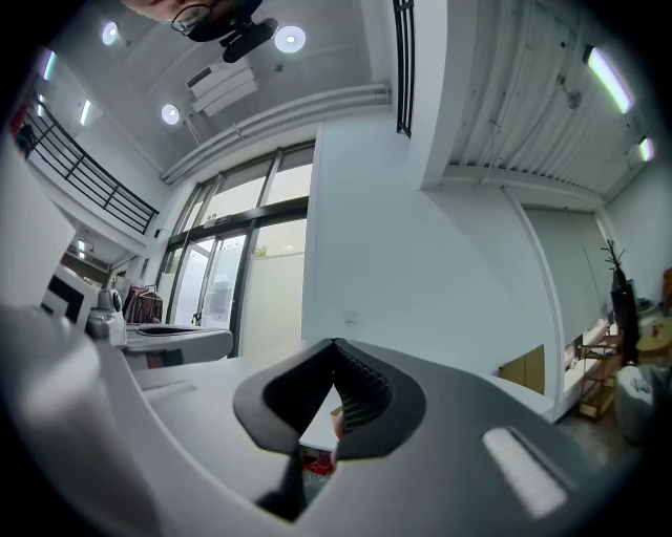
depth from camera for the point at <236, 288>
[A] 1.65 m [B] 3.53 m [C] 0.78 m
A
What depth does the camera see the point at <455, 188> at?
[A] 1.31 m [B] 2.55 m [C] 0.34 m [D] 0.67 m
A
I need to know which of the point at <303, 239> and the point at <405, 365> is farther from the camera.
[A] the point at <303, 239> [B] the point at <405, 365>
A
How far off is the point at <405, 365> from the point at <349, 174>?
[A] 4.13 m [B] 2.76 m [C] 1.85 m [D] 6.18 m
C
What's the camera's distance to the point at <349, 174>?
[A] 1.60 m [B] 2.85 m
A
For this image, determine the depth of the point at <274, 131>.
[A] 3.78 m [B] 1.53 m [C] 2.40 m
C
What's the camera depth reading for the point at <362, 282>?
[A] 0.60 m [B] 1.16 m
B
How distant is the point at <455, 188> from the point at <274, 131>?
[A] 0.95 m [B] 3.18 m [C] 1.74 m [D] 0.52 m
B
